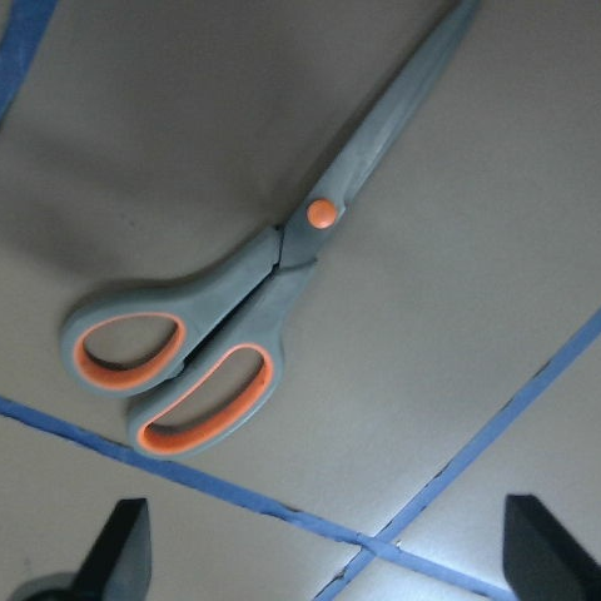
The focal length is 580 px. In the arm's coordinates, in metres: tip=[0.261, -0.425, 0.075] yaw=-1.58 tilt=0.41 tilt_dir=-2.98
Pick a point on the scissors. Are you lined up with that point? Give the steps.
Scissors: pixel (228, 312)
Where the gripper would land: (293, 347)
Error right in the picture ≈ -0.024 m
Error up in the picture ≈ 0.023 m
Picture right, in the arm's axes = (cos(yaw), sin(yaw)) = (cos(-1.58), sin(-1.58)) = (-0.009, -1.000)
Picture up, in the arm's axes = (-sin(yaw), cos(yaw)) = (1.000, -0.009)
Move = error right × picture right + error up × picture up = -0.024 × (-0.009, -1.000) + 0.023 × (1.000, -0.009) = (0.023, 0.024) m
Target = tip + move = (0.261, -0.425) + (0.023, 0.024) = (0.284, -0.401) m
Distance to move = √(0.023² + 0.024²) = 0.033 m
Lined up (within 0.02 m)? 0.033 ≥ 0.02, so no
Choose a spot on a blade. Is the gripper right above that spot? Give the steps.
Blade: pixel (376, 134)
Where the gripper would land: (293, 347)
Error right in the picture ≈ 0.027 m
Error up in the picture ≈ 0.084 m
Picture right, in the arm's axes = (cos(yaw), sin(yaw)) = (cos(-1.58), sin(-1.58)) = (-0.009, -1.000)
Picture up, in the arm's axes = (-sin(yaw), cos(yaw)) = (1.000, -0.009)
Move = error right × picture right + error up × picture up = 0.027 × (-0.009, -1.000) + 0.084 × (1.000, -0.009) = (0.084, -0.028) m
Target = tip + move = (0.261, -0.425) + (0.084, -0.028) = (0.345, -0.453) m
Distance to move = √(0.084² + (-0.028)²) = 0.089 m
Lined up (within 0.02 m)? 0.089 ≥ 0.02, so no
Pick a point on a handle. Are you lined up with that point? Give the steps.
Handle: pixel (253, 328)
Where the gripper would land: (293, 347)
Error right in the picture ≈ -0.015 m
Error up in the picture ≈ 0.016 m
Picture right, in the arm's axes = (cos(yaw), sin(yaw)) = (cos(-1.58), sin(-1.58)) = (-0.009, -1.000)
Picture up, in the arm's axes = (-sin(yaw), cos(yaw)) = (1.000, -0.009)
Move = error right × picture right + error up × picture up = -0.015 × (-0.009, -1.000) + 0.016 × (1.000, -0.009) = (0.016, 0.015) m
Target = tip + move = (0.261, -0.425) + (0.016, 0.015) = (0.277, -0.410) m
Distance to move = √(0.016² + 0.015²) = 0.022 m
Lined up (within 0.02 m)? 0.022 ≥ 0.02, so no
